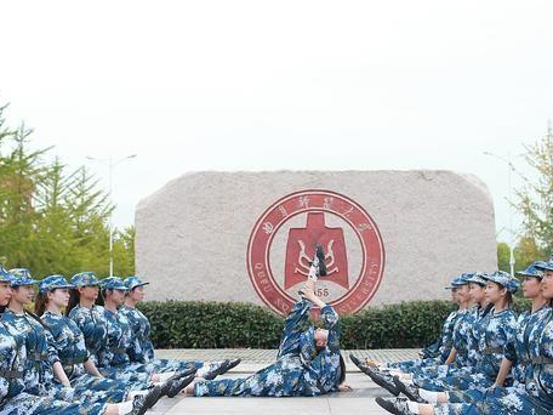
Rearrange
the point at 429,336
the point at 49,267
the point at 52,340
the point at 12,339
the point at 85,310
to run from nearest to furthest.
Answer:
the point at 12,339
the point at 52,340
the point at 85,310
the point at 429,336
the point at 49,267

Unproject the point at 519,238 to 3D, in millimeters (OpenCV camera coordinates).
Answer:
(9943, 1265, 32513)

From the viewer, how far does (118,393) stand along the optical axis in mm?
6202

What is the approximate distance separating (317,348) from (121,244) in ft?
114

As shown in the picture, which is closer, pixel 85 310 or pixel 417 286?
pixel 85 310

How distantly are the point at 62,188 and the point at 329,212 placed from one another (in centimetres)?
2457

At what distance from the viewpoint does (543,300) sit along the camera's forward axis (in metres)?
5.45

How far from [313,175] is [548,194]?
18996mm

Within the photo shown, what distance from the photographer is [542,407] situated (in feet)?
16.8

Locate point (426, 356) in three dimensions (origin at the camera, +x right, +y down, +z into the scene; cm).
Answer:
(180, 179, 961)

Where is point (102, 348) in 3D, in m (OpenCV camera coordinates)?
(-1.75, 1.42, 8.12)

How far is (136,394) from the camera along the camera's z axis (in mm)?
6017

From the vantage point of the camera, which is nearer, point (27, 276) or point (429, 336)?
point (27, 276)

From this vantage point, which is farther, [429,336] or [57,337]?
[429,336]

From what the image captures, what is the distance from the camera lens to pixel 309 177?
14.8 metres

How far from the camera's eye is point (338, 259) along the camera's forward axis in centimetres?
1431

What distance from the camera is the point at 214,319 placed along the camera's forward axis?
13838mm

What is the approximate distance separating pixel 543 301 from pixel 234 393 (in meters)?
3.48

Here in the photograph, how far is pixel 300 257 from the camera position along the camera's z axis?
46.9ft

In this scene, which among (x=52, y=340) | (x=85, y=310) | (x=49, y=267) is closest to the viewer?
(x=52, y=340)

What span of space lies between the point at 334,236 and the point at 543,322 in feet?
30.8

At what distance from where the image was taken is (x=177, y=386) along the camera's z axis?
741 cm

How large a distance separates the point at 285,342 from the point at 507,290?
2.34m
